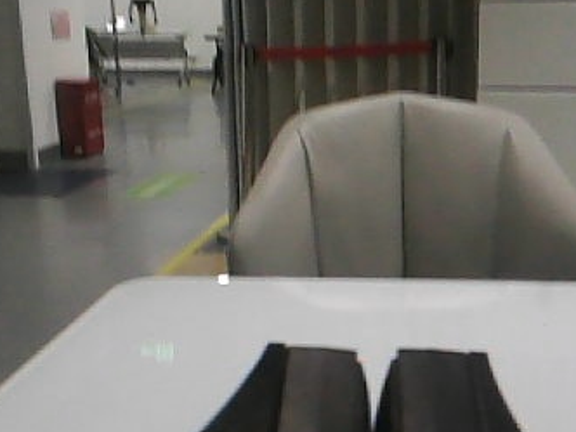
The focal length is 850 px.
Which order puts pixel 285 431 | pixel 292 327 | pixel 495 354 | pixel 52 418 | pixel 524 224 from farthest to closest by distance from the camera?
1. pixel 524 224
2. pixel 292 327
3. pixel 495 354
4. pixel 52 418
5. pixel 285 431

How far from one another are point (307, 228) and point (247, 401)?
41.48 inches

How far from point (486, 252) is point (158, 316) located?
506mm

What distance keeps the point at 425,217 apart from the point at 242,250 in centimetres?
28.3

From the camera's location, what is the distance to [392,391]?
0.339ft

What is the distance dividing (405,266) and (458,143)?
19.1cm

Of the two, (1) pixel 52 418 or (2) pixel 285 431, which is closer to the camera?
(2) pixel 285 431

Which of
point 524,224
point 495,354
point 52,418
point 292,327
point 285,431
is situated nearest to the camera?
point 285,431

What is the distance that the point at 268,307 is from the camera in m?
0.854

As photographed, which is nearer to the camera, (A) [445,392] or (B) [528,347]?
(A) [445,392]

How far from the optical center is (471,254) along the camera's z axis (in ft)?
3.808

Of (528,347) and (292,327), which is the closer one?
(528,347)

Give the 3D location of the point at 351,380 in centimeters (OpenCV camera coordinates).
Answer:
(0.8, 2.1, 10.6)

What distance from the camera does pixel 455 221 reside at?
1.171m

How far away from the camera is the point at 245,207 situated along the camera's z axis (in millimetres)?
1123

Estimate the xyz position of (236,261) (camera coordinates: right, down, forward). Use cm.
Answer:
(-6.2, 5.6, 106.1)

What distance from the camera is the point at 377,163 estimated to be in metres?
1.198

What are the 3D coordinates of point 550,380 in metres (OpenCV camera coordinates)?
(0.207, 0.130, 0.655)

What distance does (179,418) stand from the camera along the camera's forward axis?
624mm

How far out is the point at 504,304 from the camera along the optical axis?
83.7cm

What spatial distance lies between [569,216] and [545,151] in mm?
118

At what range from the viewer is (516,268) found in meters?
1.118

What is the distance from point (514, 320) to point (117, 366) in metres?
0.363
